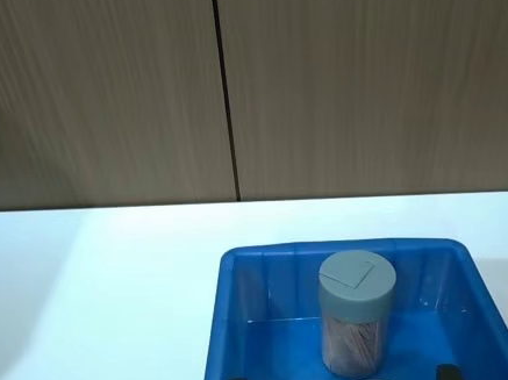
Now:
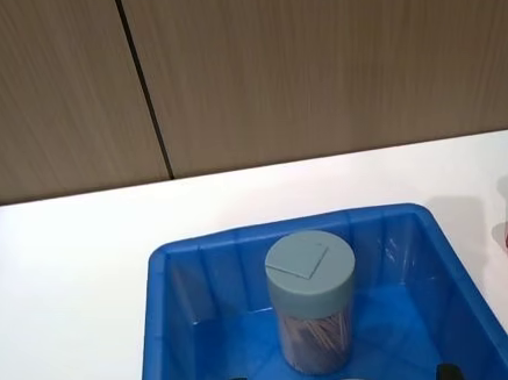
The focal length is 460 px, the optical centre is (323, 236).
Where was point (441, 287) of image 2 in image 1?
[471, 315]
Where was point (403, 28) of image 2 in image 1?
[461, 89]
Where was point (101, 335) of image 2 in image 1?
[165, 322]
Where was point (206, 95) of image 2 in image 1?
[280, 130]
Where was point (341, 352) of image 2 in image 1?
[373, 360]
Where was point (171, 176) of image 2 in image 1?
[238, 198]
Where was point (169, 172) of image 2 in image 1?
[237, 194]
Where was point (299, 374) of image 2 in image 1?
[333, 376]
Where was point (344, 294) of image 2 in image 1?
[383, 305]
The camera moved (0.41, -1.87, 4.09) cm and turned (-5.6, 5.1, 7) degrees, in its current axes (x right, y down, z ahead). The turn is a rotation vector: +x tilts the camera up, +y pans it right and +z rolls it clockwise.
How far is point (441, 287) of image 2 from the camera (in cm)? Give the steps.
In image 1: (471, 315)
Lens distortion: small
Corrected for the turn = (471, 315) rotated by (5.6, -5.1, -7) degrees = (431, 253)
Parallax in y = 253 − 287 = -34 px
Pixels from centre = 253 − 236 = 17 px
Depth = (focal length × move down − pixels from centre × move ahead) / parallax = (460 × (-1.87) − 17 × 4.09) / (-34) = (-860.2 − 69.53) / (-34) = -929.73 / (-34) = 27.3 cm
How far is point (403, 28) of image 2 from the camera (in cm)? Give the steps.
In image 1: (461, 89)
Lens distortion: small
Corrected for the turn = (461, 89) rotated by (5.6, -5.1, -7) degrees = (400, 28)
Parallax in x = 400 − 403 = -3 px, too small to triangulate
Estimated depth ≈ 42.0 cm
